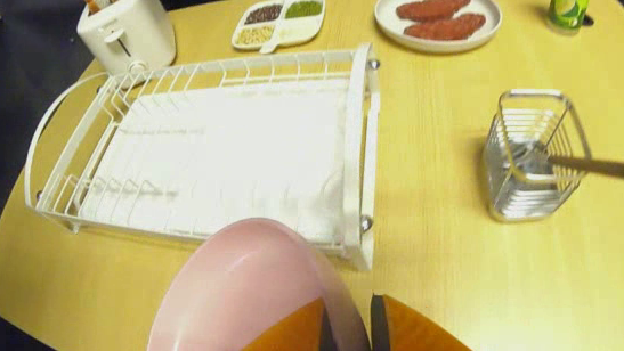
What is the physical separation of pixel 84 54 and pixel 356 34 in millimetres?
829

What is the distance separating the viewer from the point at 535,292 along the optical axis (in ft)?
0.90

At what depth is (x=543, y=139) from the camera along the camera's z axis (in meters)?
0.33

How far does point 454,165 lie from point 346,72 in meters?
0.20

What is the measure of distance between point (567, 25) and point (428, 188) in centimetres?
39.5

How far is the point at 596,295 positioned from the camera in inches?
9.99

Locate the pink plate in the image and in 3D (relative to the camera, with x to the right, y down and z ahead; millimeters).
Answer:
[233, 301], at (-51, 91, 220)

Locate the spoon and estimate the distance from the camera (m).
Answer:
(585, 166), 0.230 m

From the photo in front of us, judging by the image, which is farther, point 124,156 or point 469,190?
point 124,156

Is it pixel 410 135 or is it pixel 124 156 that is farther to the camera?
pixel 124 156

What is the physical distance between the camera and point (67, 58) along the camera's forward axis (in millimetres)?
883

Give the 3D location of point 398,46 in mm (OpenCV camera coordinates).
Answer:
(124, -218, 508)

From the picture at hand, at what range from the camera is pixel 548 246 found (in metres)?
0.29

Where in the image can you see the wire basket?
[531, 157]

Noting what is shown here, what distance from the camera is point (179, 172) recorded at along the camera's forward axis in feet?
1.45

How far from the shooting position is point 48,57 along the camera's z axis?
2.713 ft

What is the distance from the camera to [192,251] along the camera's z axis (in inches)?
15.08

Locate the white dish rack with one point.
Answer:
(216, 152)

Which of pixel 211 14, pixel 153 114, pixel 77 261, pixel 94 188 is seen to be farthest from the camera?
pixel 211 14

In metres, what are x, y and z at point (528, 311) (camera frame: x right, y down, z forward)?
(0.182, 0.142, 0.266)

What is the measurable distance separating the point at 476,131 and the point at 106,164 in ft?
1.63
